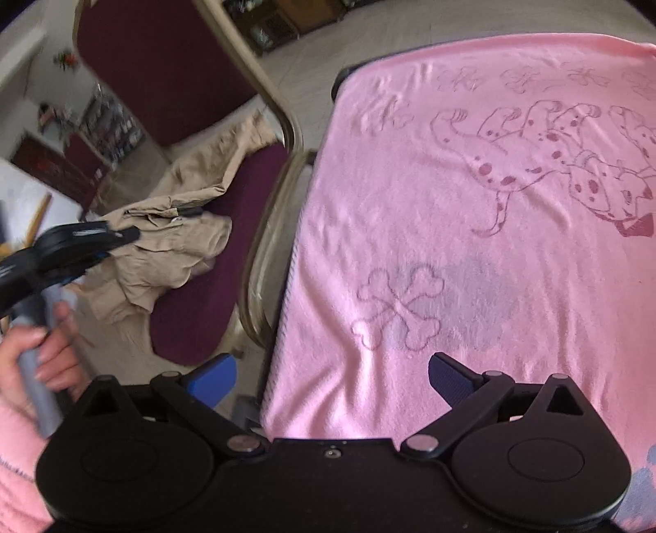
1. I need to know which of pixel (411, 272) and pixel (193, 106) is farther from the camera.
pixel (193, 106)
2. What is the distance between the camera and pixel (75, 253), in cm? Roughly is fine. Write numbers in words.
nineteen centimetres
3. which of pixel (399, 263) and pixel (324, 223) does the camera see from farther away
pixel (324, 223)
